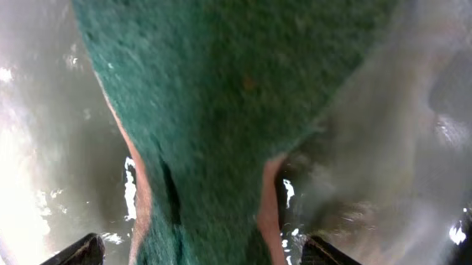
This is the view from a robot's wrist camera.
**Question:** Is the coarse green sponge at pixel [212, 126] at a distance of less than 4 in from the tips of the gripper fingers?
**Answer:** yes

